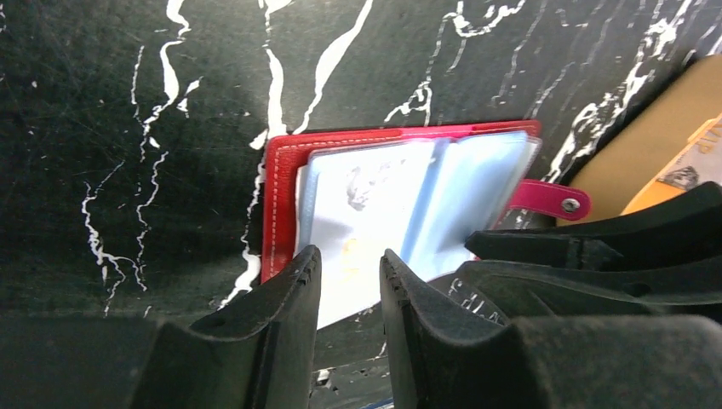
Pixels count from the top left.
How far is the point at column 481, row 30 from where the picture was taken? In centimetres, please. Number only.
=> 15.0
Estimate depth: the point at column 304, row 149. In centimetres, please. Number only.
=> 13.3
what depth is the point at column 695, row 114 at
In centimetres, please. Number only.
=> 24.9
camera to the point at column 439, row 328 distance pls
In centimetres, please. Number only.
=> 6.7
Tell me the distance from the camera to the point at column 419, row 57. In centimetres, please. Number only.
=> 14.1
